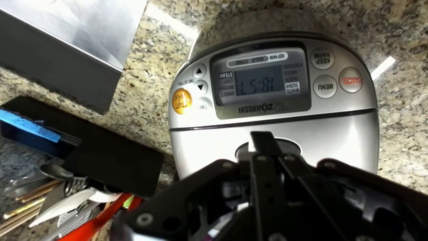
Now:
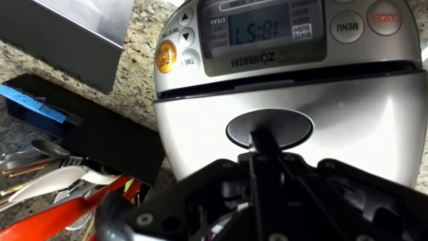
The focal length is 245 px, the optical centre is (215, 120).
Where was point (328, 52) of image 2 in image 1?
[312, 104]
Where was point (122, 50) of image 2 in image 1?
[121, 75]
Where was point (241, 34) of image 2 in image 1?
[245, 86]
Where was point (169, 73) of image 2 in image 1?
[184, 114]
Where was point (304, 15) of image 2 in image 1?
[294, 75]
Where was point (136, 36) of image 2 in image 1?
[136, 64]
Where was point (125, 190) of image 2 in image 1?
[127, 206]
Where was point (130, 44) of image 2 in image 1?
[129, 70]
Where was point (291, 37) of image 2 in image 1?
[284, 92]
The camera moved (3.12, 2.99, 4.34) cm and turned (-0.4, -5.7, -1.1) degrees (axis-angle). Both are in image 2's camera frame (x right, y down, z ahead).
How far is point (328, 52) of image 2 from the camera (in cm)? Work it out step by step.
Same point in image 1: (312, 104)
Lens distortion: small
Without the rotation = (312, 104) rotated by (0.4, 5.7, 1.1) degrees = (342, 104)
Shift in y = 104 − 52 = 52 px
Pixels from centre = 104 − 120 = -16 px
Depth = (focal length × move down − pixels from centre × move ahead) / shift = (245 × 2.99 − (-16) × 4.34) / 52 = (732.55 − (-69.44)) / 52 = 801.99 / 52 = 15.4 cm
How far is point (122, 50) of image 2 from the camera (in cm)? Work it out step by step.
Same point in image 1: (121, 75)
Lens distortion: small
Without the rotation = (121, 75) rotated by (0.4, 5.7, 1.1) degrees = (149, 73)
Shift in x = 149 − 122 = 27 px
Pixels from centre = 149 − 215 = -66 px
Depth = (focal length × move right − pixels from centre × move ahead) / shift = (245 × 3.12 − (-66) × 4.34) / 27 = (764.4 − (-286.44)) / 27 = 1050.84 / 27 = 38.9 cm
